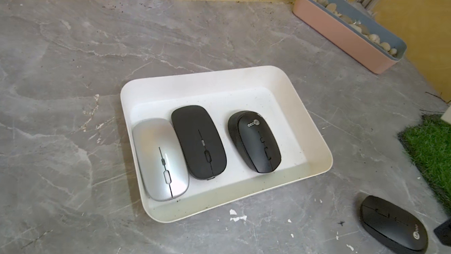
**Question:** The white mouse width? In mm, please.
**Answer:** Roughly 56 millimeters.

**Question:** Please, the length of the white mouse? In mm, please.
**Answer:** Roughly 108 millimeters.

